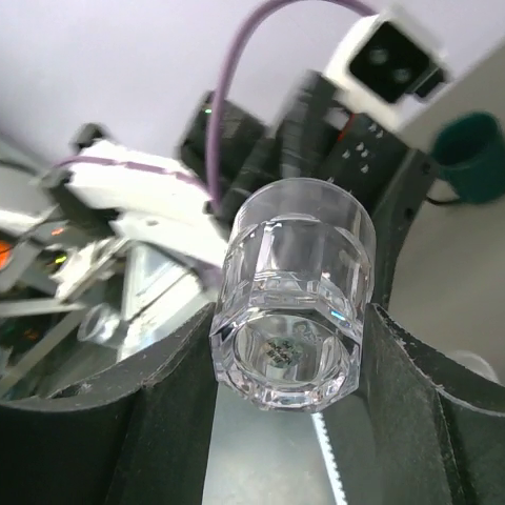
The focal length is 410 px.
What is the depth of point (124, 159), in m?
0.431
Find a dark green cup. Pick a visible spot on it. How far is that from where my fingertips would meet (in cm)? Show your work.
Where the fingertips would meet: at (293, 312), depth ~ 14.9 cm
Dark green cup: at (487, 174), depth ~ 48.9 cm
Forward = object depth - fingertip depth = 48.9 - 14.9 = 34.0 cm
Right of the fingertips ~ 22.3 cm
Down from the fingertips ~ -11.8 cm
Straight-line distance = sqrt(forward**2 + right**2 + down**2) = sqrt(34.0**2 + 22.3**2 + (-11.8)**2) = 42.3 cm
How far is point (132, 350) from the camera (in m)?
0.947
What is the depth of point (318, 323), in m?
0.117
